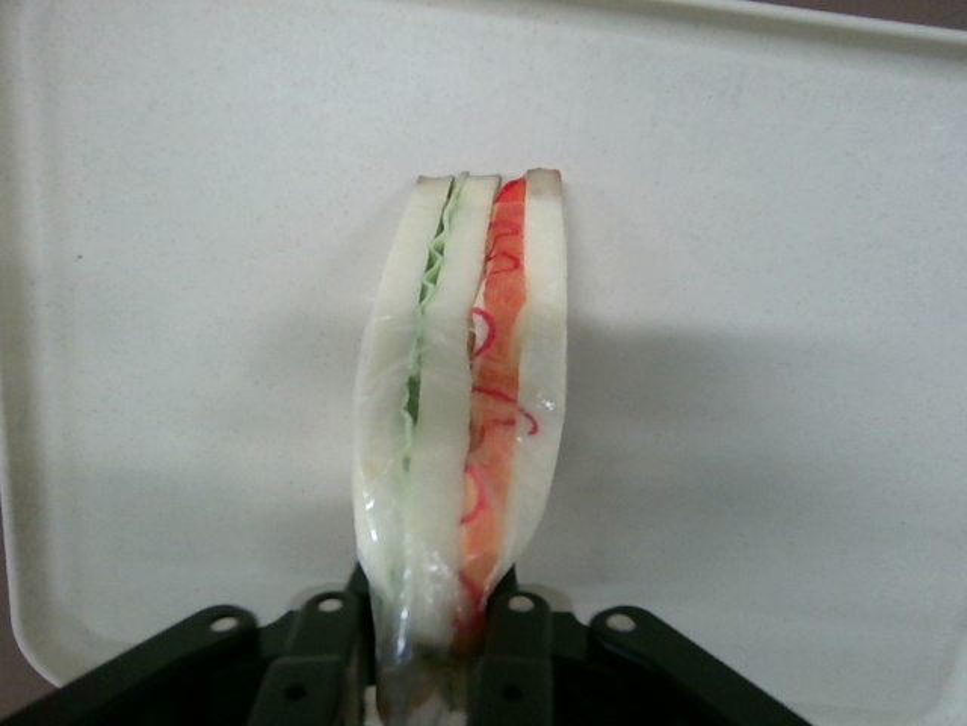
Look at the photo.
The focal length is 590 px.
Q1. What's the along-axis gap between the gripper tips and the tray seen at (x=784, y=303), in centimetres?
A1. approx. 5.0 centimetres

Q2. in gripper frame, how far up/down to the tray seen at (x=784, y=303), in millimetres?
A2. up: 68 millimetres

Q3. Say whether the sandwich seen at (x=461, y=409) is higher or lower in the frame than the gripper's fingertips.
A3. higher

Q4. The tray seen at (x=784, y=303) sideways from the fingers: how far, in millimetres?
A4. right: 115 millimetres

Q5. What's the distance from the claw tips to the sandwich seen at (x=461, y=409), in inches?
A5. approx. 2.1 inches

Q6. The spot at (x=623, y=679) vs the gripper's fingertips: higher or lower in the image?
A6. lower

